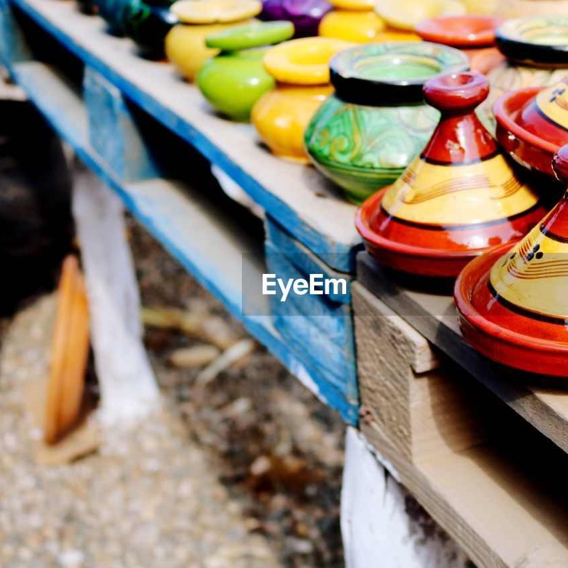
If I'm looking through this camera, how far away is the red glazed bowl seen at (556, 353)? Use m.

It's about 0.847 metres away.

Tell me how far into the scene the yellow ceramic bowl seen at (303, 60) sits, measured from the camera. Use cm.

126.9 centimetres.

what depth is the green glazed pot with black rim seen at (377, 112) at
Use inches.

About 43.2 inches.

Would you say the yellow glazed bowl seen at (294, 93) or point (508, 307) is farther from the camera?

The yellow glazed bowl seen at (294, 93) is farther.

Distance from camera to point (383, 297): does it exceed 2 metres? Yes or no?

no

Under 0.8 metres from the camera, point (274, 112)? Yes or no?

no

